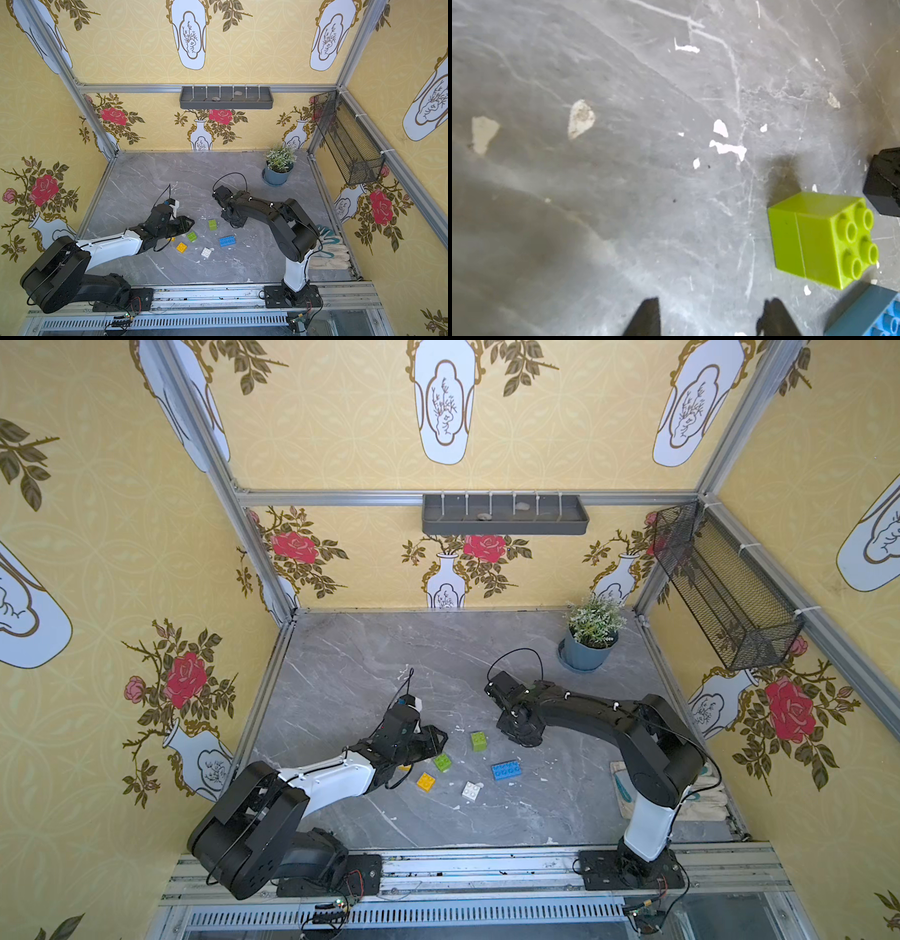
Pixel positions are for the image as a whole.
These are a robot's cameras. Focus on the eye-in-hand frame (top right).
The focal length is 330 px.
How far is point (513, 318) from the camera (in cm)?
10.3
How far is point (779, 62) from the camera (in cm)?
19.1
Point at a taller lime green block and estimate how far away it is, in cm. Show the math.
Pixel: (821, 239)
Opposite edges: (772, 247), (870, 235)
Size in pixels = √((870 − 772)² + (247 − 235)²) = 99 px
Actual size ≈ 4.8 cm
Distance from the camera = focal length × actual size / size in pixels = 330 × 4.8 / 99 = 16.0 cm
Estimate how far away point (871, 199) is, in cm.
23.2
